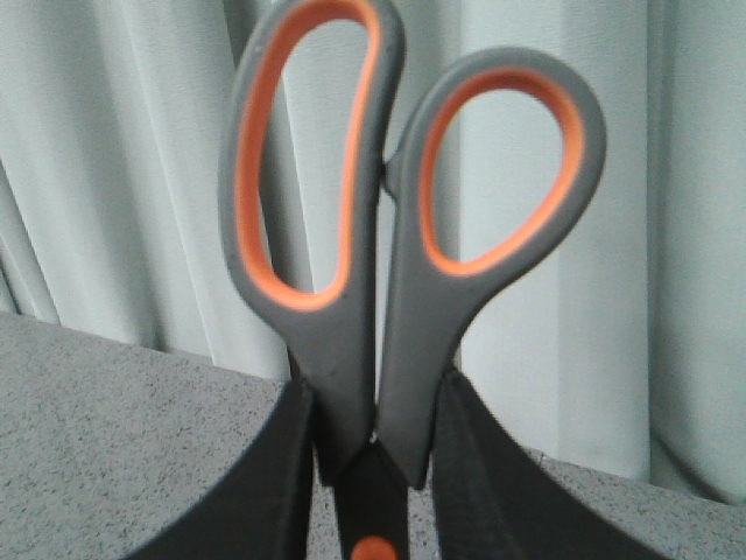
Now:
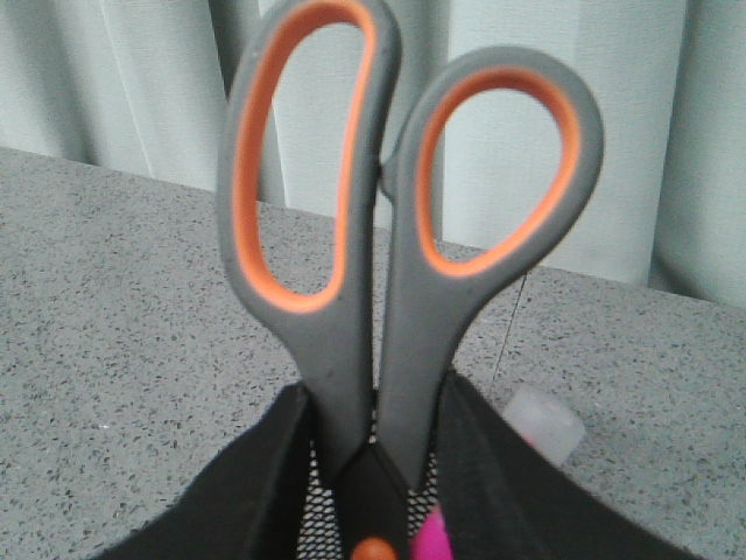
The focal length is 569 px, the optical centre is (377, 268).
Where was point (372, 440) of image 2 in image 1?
moved
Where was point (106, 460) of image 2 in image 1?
out of view
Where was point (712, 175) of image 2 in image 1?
[699, 377]
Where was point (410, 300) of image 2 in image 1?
moved
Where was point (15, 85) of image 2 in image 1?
[104, 289]
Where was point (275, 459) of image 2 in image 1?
on the gripper
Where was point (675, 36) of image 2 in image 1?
[645, 280]
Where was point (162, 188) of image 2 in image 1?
[223, 375]
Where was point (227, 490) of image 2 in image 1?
on the gripper
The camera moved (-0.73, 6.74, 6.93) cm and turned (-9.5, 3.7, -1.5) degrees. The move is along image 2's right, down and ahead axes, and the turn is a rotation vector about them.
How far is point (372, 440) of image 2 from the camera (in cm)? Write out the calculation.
Same point in image 1: it moved, so can't triangulate
Depth by eye ≈ 10.7 cm
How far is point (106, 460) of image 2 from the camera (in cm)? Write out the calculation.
Same point in image 1: out of view, so can't triangulate
Depth by eye ≈ 23.9 cm
